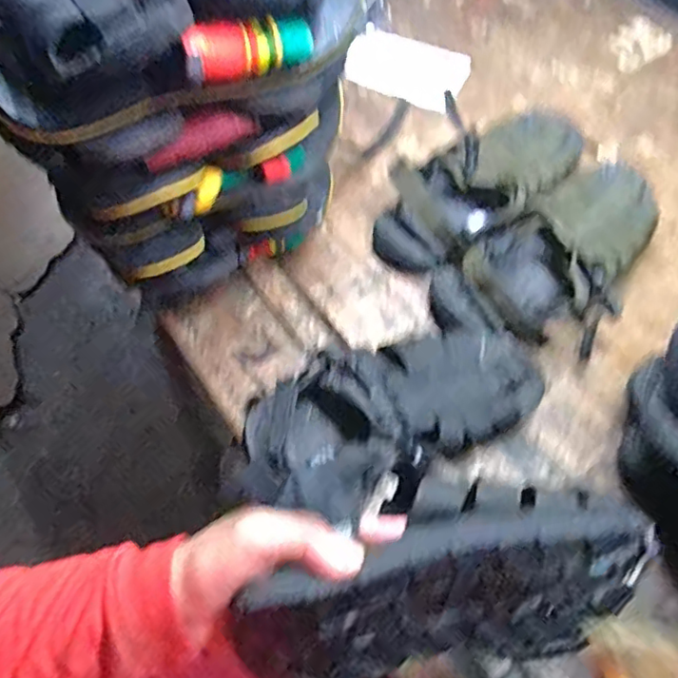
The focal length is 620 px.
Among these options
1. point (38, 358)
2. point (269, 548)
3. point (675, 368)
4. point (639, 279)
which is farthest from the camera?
point (38, 358)

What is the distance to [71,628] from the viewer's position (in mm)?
349

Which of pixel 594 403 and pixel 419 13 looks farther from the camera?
pixel 419 13

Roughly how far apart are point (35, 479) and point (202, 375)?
820mm

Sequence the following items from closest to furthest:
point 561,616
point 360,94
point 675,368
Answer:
point 561,616, point 675,368, point 360,94

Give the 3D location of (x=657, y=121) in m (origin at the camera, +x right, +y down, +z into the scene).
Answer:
(0.401, -0.275, 0.787)

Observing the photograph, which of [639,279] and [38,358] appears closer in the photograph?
[639,279]

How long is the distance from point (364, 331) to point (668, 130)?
48.4 centimetres

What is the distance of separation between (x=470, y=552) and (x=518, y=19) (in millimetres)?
824

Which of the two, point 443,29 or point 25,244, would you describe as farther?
point 25,244

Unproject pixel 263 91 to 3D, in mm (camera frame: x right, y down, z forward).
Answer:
(-56, -183, 449)

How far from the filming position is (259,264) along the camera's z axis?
0.66 metres

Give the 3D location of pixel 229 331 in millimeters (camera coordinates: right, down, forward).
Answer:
(-112, -8, 628)

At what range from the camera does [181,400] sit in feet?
4.37

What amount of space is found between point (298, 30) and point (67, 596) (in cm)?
38.7

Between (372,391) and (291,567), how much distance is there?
7.35 inches

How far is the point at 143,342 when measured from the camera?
1.36 meters

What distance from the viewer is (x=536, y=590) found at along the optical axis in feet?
1.22

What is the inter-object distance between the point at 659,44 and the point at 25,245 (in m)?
1.36

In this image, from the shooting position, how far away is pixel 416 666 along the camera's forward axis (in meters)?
0.49

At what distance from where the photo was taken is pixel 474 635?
0.38 meters

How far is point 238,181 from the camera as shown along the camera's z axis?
0.54 metres

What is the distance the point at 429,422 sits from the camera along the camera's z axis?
1.701 feet
